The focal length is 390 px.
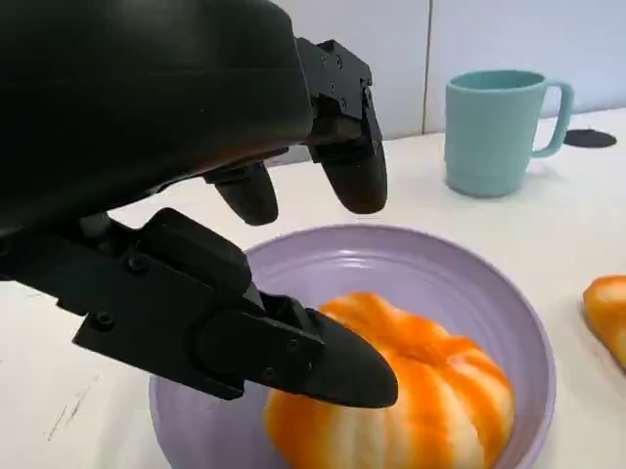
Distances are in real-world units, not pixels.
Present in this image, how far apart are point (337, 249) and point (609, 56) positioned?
1.446 ft

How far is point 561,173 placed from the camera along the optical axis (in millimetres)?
374

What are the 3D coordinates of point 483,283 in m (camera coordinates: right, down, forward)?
(0.098, 0.029, 0.228)

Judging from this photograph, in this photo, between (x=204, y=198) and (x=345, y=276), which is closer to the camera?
(x=345, y=276)

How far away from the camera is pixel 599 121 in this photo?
1.551ft

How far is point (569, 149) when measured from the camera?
1.373ft

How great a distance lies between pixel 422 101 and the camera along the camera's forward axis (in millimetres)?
465

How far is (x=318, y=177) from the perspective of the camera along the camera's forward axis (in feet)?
1.394

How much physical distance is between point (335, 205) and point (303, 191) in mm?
45

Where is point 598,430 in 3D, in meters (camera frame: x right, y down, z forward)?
(0.129, 0.090, 0.175)

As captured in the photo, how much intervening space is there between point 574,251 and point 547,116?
12.01 inches

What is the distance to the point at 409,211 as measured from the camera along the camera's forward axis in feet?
1.134

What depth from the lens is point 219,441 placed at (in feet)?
0.576

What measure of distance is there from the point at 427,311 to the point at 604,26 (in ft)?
1.419

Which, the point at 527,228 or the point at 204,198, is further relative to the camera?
the point at 204,198

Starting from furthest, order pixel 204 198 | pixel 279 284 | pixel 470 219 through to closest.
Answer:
pixel 204 198 → pixel 470 219 → pixel 279 284

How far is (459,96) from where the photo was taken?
0.999 feet

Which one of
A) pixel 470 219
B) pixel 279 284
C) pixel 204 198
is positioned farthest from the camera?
pixel 204 198

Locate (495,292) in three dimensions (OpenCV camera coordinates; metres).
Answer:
(0.102, 0.033, 0.220)

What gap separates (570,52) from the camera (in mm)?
447

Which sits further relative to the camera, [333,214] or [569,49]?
[569,49]

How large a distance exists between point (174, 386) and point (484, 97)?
0.937 feet

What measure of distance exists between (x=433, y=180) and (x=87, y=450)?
13.61 inches
